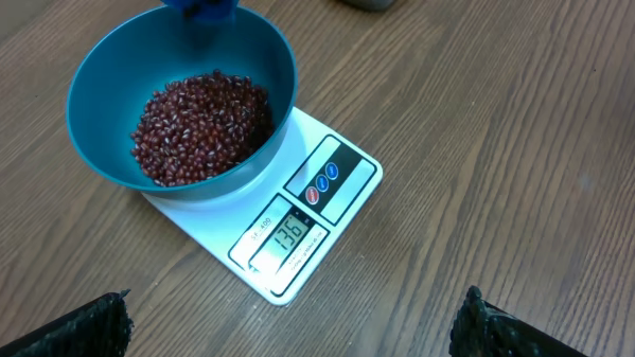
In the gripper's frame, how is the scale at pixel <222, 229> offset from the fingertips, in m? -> 0.062 m left, then 0.080 m down, then 0.170 m forward
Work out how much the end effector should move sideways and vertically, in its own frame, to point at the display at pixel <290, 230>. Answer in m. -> 0.005 m left, then 0.080 m down
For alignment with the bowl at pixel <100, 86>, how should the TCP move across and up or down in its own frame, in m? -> 0.155 m left, then 0.029 m up
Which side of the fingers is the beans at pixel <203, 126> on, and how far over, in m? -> 0.076 m left
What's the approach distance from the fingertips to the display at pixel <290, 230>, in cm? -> about 16.9 cm
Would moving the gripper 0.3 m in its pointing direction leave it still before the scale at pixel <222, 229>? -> no
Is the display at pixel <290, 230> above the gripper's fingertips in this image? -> yes
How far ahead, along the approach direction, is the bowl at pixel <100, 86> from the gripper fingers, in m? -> about 0.207 m
